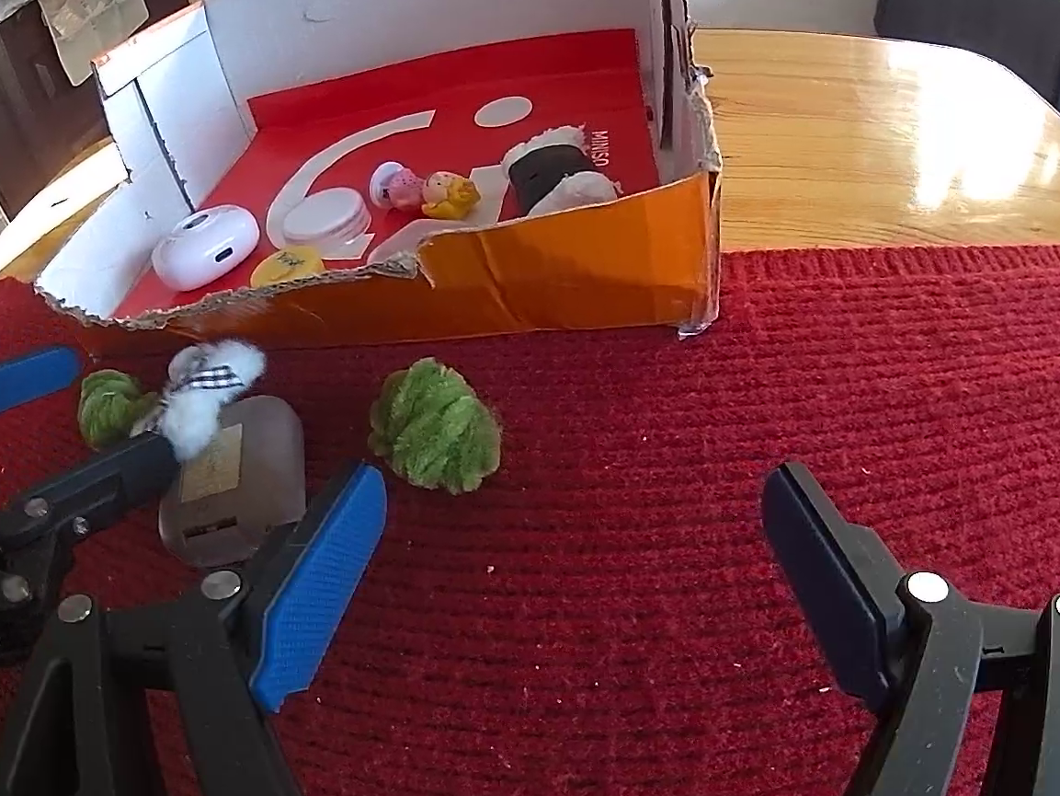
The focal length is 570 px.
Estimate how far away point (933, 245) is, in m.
0.193
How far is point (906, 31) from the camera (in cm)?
93.8
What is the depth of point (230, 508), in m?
0.123
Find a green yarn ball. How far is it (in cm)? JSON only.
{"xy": [434, 433], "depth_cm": 12.8}
